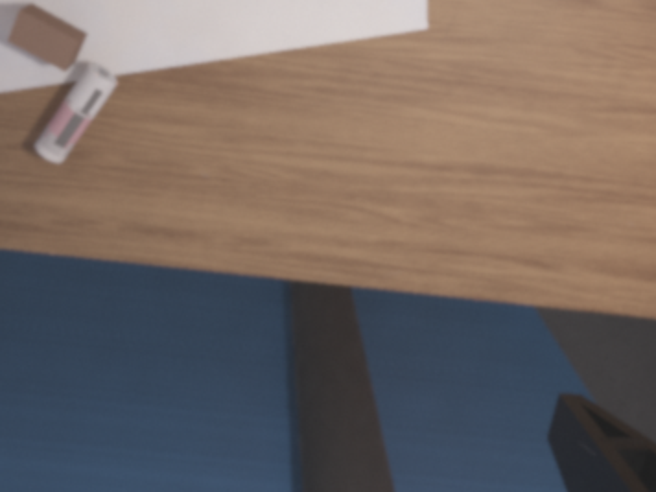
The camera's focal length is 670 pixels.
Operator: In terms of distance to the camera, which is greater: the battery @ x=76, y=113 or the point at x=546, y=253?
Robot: The point at x=546, y=253.
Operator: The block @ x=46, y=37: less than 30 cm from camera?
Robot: No.
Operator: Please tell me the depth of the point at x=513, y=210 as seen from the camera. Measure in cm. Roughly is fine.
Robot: 51 cm.
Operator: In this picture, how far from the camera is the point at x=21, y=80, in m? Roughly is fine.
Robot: 0.43 m.
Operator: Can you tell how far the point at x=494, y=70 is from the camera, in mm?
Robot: 455 mm.
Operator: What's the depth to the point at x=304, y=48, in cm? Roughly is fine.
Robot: 44 cm.
